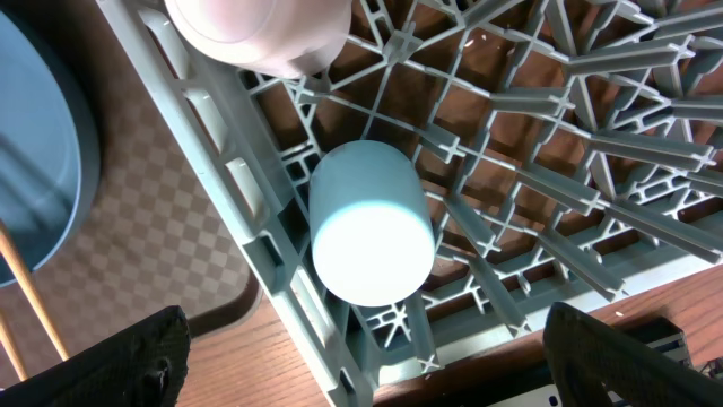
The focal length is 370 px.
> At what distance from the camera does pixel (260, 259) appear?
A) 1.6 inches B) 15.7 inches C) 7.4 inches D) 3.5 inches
C
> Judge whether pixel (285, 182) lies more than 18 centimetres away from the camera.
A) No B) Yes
B
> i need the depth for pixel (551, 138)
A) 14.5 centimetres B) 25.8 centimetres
B
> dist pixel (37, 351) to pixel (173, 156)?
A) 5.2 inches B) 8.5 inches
B
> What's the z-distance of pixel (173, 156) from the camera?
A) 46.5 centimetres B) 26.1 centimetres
B
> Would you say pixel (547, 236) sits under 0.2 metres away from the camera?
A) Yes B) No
B
